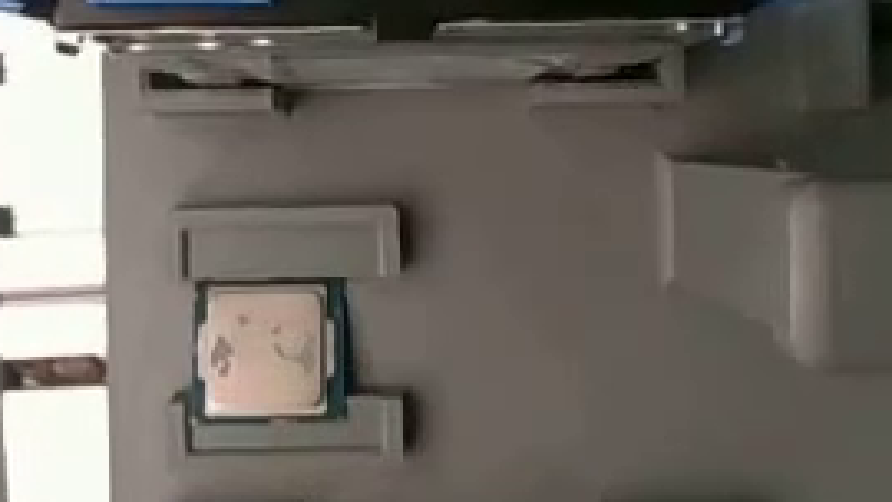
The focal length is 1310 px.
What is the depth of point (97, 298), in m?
0.34
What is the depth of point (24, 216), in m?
0.34
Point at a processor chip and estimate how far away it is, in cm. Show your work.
Location: (269, 341)
Edge pixels: (196, 351), (332, 351)
Size in pixels = 332 - 196 = 136 px
Real size ≈ 3.4 cm
Distance from the camera = focal length · real size / size in pixels = 1310 · 3.4 / 136 = 32.8 cm
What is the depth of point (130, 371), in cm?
33.3
